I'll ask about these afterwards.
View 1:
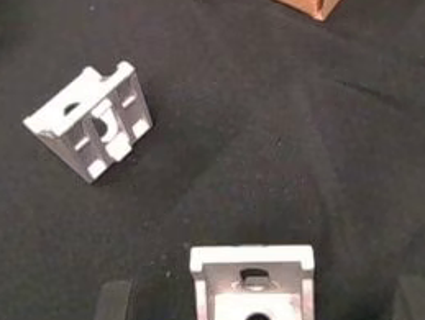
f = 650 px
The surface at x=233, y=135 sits 25.3 centimetres from the camera.
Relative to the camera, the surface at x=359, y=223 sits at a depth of 23.3 centimetres.
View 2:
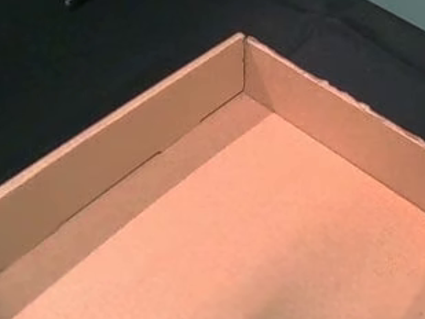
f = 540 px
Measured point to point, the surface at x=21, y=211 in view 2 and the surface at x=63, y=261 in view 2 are 3.0 centimetres apart.
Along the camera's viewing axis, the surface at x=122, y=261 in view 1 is 23.4 centimetres out.
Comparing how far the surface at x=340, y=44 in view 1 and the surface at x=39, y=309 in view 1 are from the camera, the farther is the surface at x=340, y=44 in view 1.
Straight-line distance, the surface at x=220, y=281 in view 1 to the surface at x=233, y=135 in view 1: 6.8 centimetres.
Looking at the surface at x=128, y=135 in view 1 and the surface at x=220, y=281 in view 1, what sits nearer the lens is the surface at x=220, y=281 in view 1.
